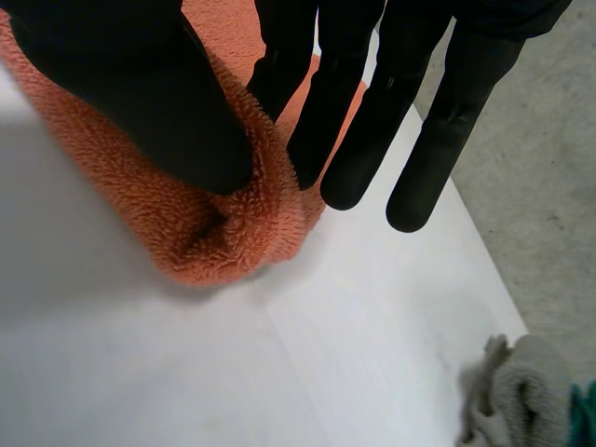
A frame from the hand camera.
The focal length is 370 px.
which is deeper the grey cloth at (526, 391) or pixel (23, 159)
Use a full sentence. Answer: Of the grey cloth at (526, 391) and pixel (23, 159), the more remote from the camera is the grey cloth at (526, 391).
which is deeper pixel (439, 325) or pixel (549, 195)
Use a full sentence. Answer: Of pixel (439, 325) and pixel (549, 195), the more remote from the camera is pixel (549, 195).
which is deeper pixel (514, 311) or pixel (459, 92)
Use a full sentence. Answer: Of pixel (514, 311) and pixel (459, 92), the more remote from the camera is pixel (514, 311).
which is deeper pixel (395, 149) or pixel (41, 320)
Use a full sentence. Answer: Of pixel (395, 149) and pixel (41, 320), the more remote from the camera is pixel (395, 149).
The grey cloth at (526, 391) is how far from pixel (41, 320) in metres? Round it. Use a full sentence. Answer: The estimated distance from the grey cloth at (526, 391) to pixel (41, 320) is 0.29 meters.
